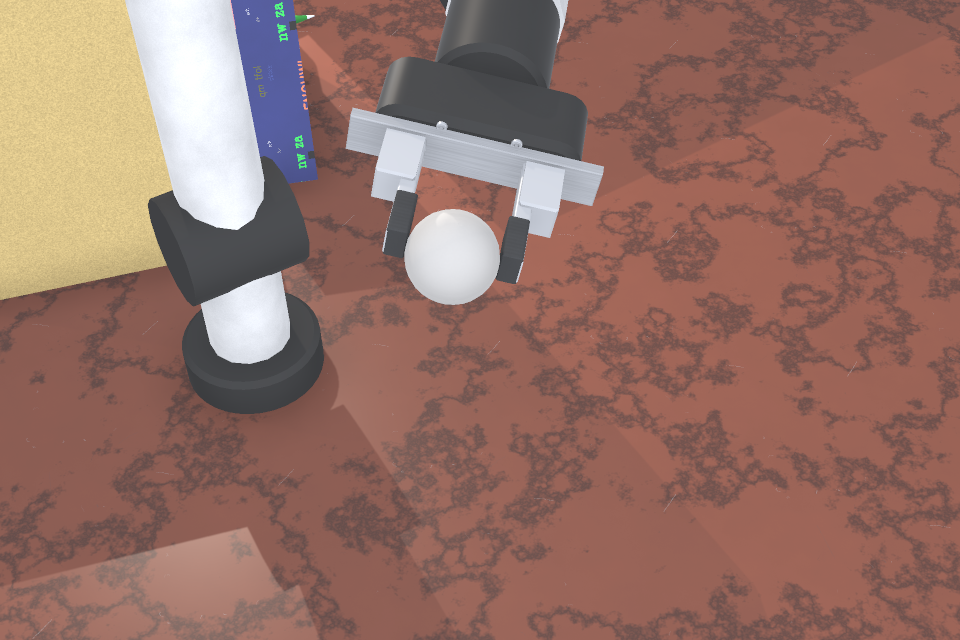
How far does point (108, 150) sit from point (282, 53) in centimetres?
15.9

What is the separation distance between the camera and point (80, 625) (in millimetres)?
900

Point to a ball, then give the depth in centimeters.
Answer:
(452,257), 56.4 centimeters

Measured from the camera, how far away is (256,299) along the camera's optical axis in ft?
3.163

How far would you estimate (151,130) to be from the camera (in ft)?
3.388

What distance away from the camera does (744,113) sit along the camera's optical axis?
4.086ft

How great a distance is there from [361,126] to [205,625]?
1.366 ft

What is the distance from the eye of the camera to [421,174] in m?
1.198

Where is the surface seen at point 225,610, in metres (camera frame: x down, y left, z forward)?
(0.188, 0.164, 0.906)

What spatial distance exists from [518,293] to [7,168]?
39.2cm

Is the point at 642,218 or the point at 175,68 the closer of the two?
the point at 175,68

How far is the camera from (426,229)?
57.1cm

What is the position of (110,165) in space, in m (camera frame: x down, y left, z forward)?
(-0.115, 0.275, 1.045)

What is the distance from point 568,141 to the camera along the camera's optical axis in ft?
2.039

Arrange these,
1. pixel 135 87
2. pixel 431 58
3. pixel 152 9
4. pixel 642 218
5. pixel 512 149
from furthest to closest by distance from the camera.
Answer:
pixel 431 58 > pixel 642 218 > pixel 135 87 > pixel 152 9 > pixel 512 149

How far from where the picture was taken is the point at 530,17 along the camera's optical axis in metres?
0.656

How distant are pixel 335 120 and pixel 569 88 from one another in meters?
0.214

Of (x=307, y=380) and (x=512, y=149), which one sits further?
(x=307, y=380)
